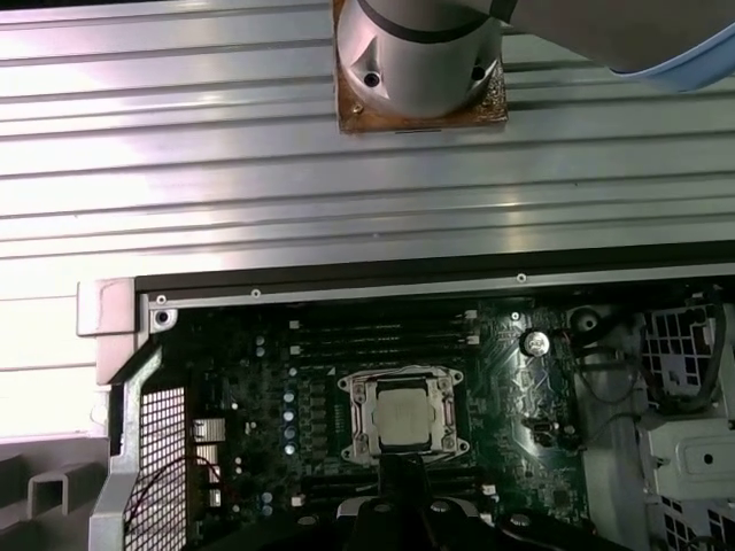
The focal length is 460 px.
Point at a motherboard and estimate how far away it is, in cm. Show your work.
Location: (307, 390)
Opposite edges: (191, 422), (576, 408)
Apparent size = sqrt((576 - 191)^2 + (422 - 408)^2) = 385 px
Real size: about 30.5 cm
Depth = focal length * real size / apparent size = 460 * 30.5 / 385 = 36.4 cm
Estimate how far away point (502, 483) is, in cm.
36.2
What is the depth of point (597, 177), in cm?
42.4
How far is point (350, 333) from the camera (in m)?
0.378
